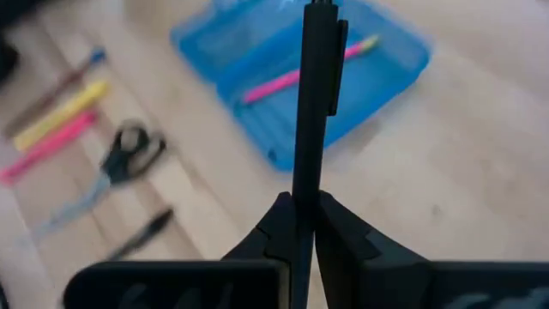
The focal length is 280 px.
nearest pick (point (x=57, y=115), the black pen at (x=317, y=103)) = black pen at (x=317, y=103)
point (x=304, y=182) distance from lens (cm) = 9
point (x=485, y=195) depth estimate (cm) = 27
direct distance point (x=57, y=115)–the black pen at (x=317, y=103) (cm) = 44
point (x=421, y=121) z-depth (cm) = 31
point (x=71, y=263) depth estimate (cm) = 30
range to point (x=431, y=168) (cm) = 29
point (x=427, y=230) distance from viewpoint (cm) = 27
